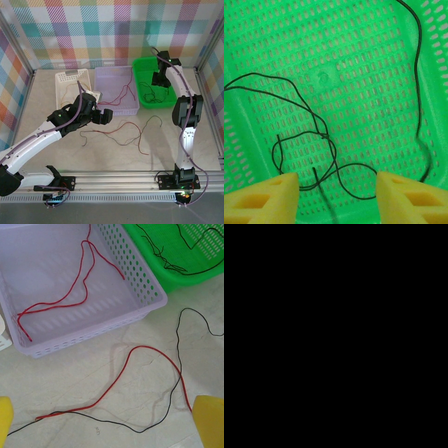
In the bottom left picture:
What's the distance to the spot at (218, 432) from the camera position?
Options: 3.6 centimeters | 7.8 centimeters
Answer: 7.8 centimeters
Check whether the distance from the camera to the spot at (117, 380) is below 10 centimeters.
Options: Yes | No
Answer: No
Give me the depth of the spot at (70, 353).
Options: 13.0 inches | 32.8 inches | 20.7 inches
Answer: 13.0 inches
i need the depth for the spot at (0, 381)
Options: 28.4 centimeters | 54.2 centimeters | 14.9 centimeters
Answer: 28.4 centimeters
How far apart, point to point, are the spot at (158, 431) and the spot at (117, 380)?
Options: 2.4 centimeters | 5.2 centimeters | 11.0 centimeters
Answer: 11.0 centimeters
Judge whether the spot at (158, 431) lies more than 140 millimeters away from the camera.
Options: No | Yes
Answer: Yes
